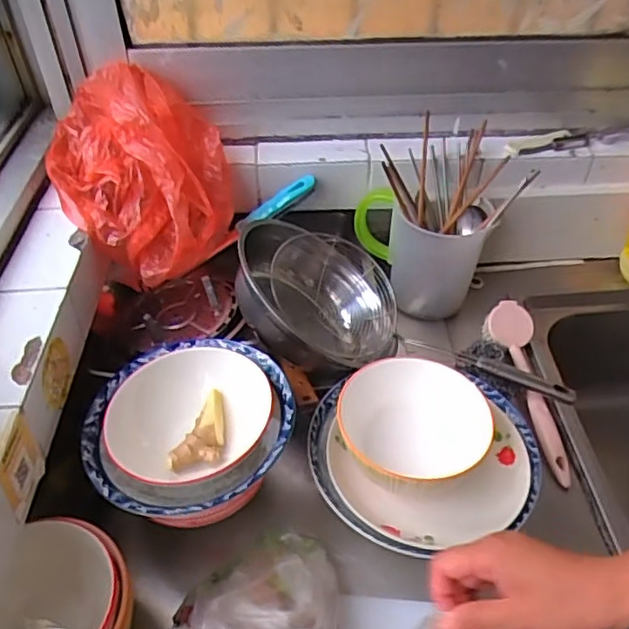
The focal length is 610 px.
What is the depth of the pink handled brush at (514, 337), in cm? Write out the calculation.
Opposite edges: (487, 314), (571, 484)
Real span parallel to the image plane ≈ 23.2 cm
Apparent span = √((571 − 487)² + (484 − 314)²) = 190 px
Distance from the camera = focal length × real span ÷ apparent span = 610 × 23.2 ÷ 190 = 74.5 cm
